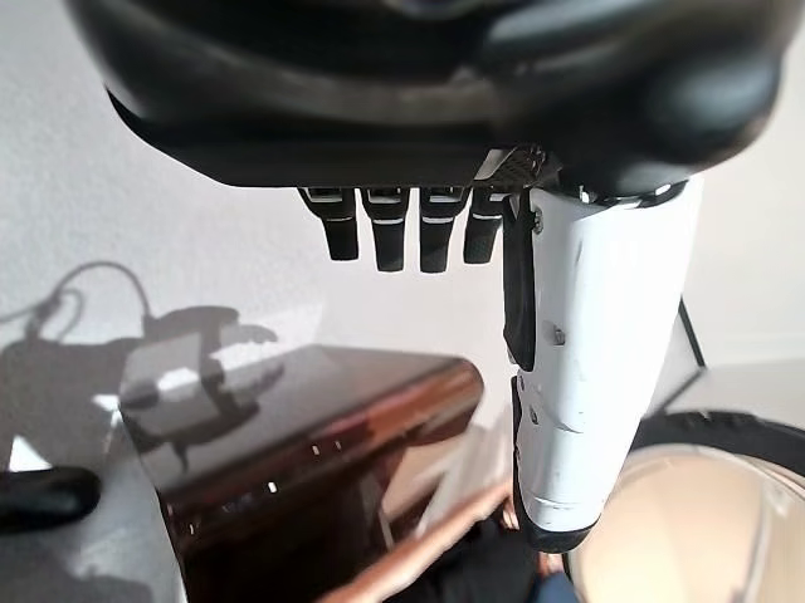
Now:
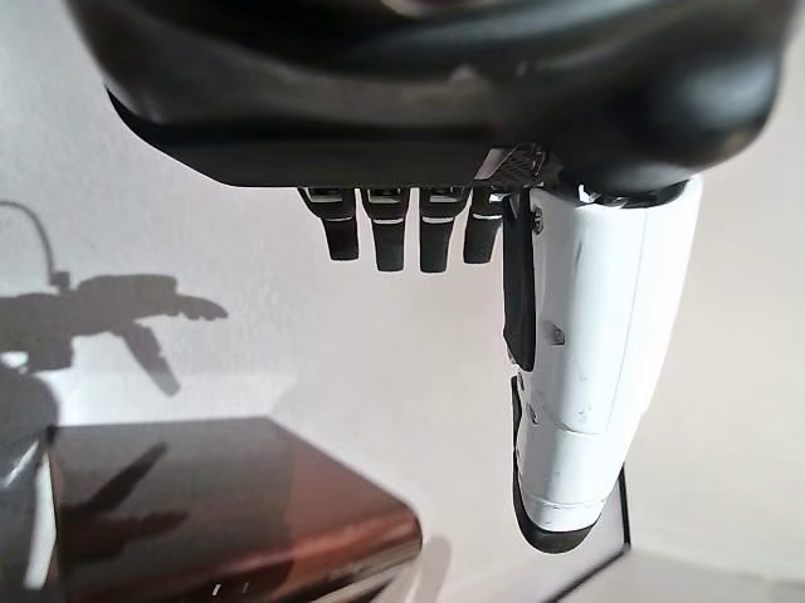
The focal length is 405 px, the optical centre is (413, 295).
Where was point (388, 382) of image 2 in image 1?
[418, 282]
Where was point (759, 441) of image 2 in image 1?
out of view
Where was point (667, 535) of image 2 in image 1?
[739, 346]
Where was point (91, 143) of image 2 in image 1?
[32, 133]
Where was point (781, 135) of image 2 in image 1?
out of view
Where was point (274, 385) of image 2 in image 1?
[310, 314]
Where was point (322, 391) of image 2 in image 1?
[358, 307]
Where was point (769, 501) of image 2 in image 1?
out of view
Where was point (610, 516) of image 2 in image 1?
[678, 348]
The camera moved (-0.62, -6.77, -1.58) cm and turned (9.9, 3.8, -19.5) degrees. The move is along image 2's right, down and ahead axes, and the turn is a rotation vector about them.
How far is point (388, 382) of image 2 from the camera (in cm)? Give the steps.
Same point in image 1: (418, 282)
Lens distortion: small
Without the rotation = (418, 282) rotated by (-9.9, -3.8, 19.5) degrees = (384, 349)
Parallax in y = 349 - 382 = -33 px
Pixels from centre = 349 - 295 = 54 px
Depth = (focal length · move down - pixels from centre · move ahead) / parallax = (405 · (-6.77) - 54 · (-1.58)) / (-33) = (-2741.85 - (-85.32)) / (-33) = -2656.53 / (-33) = 80.5 cm
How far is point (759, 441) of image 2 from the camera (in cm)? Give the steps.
Same point in image 1: out of view, so can't triangulate
Depth by eye ≈ 121.3 cm
